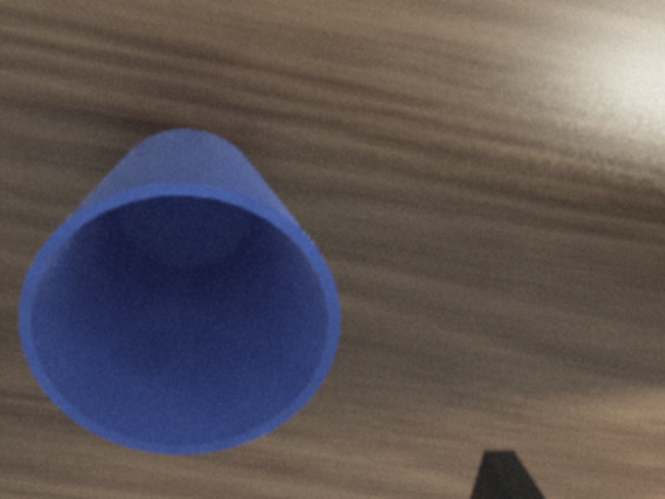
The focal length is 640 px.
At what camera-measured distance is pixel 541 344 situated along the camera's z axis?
0.283 m

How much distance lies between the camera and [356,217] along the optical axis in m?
0.241

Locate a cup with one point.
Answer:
[179, 302]

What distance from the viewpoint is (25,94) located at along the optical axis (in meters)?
0.197

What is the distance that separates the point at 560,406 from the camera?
0.987ft

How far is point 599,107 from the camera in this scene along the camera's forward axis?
0.789 feet

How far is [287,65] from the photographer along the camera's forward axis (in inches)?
8.31

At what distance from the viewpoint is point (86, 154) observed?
210 millimetres
